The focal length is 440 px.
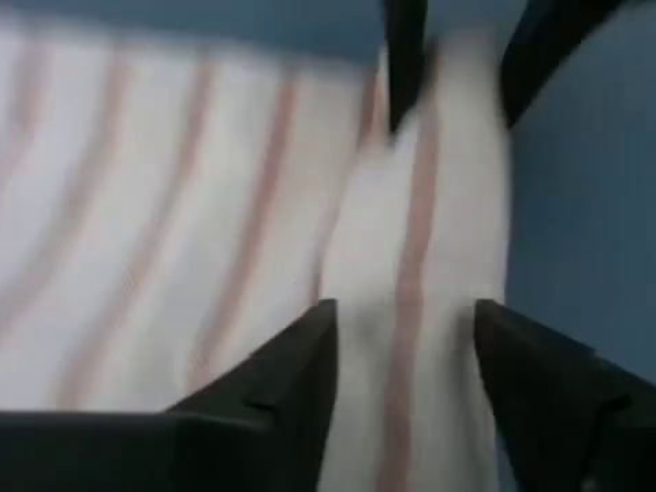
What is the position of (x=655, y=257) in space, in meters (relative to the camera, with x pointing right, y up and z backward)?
(0.113, -0.004, -0.143)

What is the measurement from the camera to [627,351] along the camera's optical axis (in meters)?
0.13

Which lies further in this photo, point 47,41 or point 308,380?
point 47,41

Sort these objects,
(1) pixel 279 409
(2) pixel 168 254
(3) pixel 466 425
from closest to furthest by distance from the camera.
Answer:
(1) pixel 279 409 < (3) pixel 466 425 < (2) pixel 168 254

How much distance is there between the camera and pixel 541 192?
154 millimetres

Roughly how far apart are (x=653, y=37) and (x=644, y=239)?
110 mm

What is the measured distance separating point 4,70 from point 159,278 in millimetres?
100

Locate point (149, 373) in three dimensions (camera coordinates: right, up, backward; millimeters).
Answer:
(-54, -39, -138)

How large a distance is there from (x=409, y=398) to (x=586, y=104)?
143mm

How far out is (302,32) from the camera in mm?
186

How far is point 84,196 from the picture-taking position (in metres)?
0.15

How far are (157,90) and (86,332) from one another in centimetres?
8.8

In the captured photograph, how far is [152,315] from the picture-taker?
0.474ft

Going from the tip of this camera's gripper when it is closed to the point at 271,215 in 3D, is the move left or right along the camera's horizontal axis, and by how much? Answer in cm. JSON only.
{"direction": "left", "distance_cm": 3.8}

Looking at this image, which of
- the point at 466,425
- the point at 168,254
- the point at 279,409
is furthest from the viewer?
the point at 168,254

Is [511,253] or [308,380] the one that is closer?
[308,380]

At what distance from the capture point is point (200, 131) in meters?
0.16

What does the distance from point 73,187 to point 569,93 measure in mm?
189

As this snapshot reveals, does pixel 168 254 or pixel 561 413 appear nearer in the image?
pixel 561 413

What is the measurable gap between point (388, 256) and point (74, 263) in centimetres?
10.5

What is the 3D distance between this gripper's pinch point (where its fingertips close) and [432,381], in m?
0.01

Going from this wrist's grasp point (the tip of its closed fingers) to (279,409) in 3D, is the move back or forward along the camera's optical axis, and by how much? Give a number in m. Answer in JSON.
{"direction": "back", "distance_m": 0.047}

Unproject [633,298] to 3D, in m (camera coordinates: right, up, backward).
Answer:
(0.100, -0.017, -0.136)

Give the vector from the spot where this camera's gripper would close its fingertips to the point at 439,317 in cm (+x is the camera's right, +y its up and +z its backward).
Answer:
(0.9, 0.2, -0.5)

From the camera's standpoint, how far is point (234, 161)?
0.510 feet

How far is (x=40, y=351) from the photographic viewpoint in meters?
0.14

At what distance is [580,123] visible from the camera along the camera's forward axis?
16.7cm
